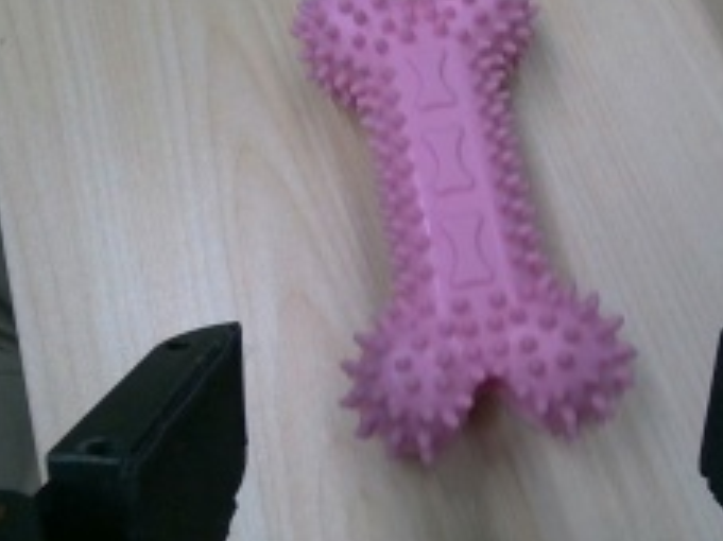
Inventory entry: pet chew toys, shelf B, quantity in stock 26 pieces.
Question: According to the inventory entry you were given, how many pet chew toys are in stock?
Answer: There are 26 pieces in stock.

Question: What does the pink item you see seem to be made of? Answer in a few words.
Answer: Rubber or soft plastic

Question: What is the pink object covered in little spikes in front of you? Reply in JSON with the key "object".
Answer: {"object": "bone-shaped toy"}

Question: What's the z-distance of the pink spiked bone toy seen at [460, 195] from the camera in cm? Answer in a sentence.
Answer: In this image, the depth of the pink spiked bone toy seen at [460, 195] is roughly 14.4 cm.

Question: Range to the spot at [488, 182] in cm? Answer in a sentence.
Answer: The estimated depth of the spot at [488, 182] from the camera is 14.5 cm.

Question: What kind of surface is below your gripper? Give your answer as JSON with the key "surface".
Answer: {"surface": "light wood-grain tabletop"}

